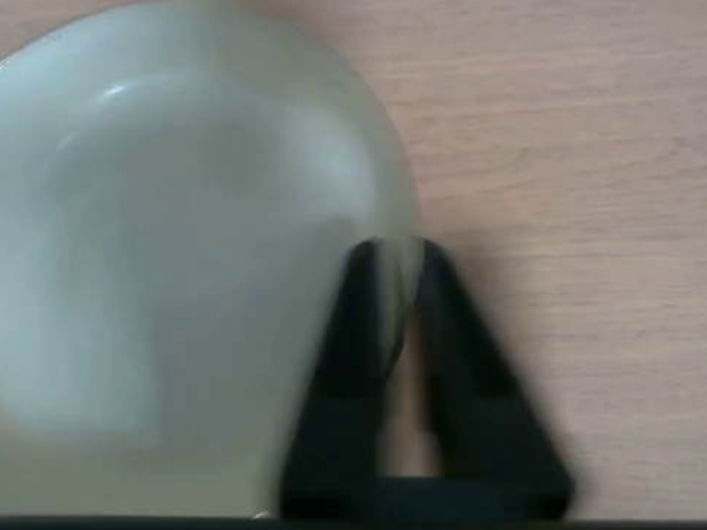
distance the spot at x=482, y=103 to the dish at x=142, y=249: 0.121 m
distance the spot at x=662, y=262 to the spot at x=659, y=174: 0.029 m
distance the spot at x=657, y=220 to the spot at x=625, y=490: 0.079 m
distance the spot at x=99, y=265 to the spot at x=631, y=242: 0.166 m
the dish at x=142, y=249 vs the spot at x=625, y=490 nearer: the spot at x=625, y=490
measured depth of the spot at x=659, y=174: 0.148 m
